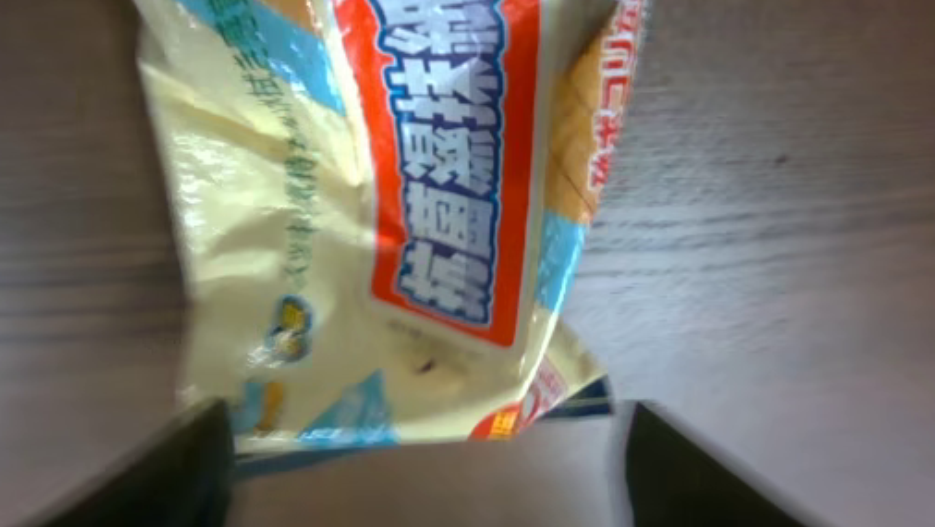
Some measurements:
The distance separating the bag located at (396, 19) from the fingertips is 0.077 metres.
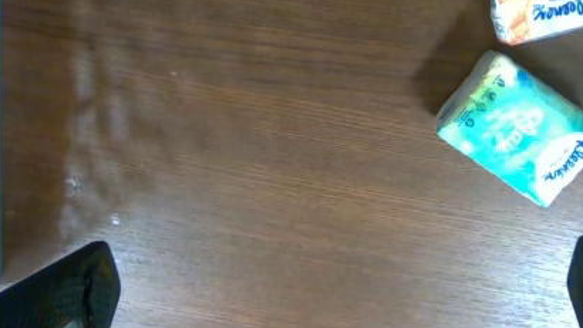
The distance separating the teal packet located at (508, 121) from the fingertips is 0.164 metres.
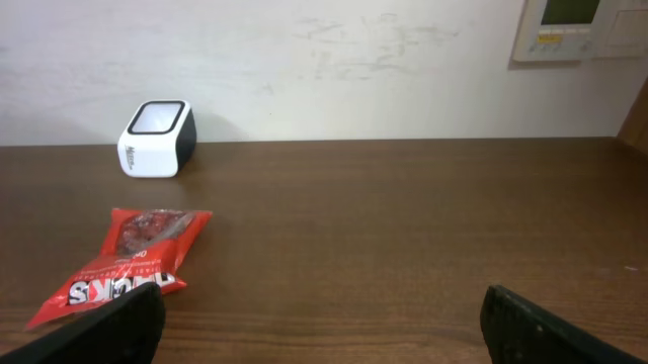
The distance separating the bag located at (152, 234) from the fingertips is 0.312 metres.
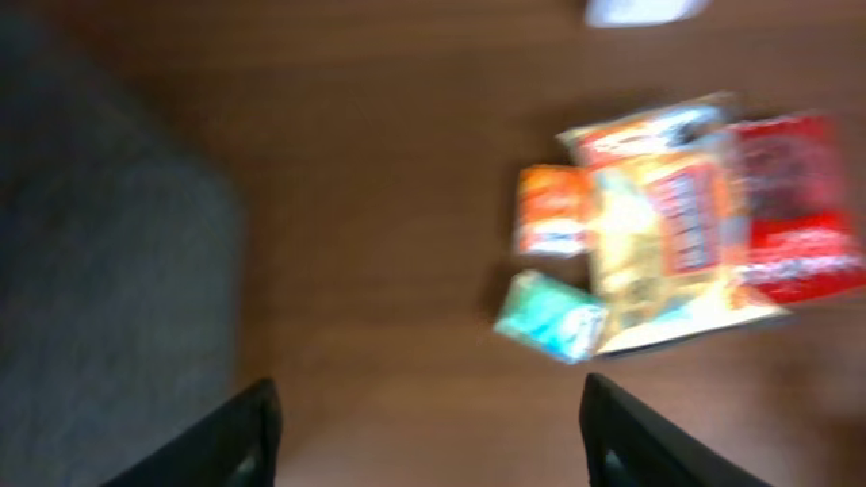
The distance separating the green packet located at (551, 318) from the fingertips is 0.293 metres.
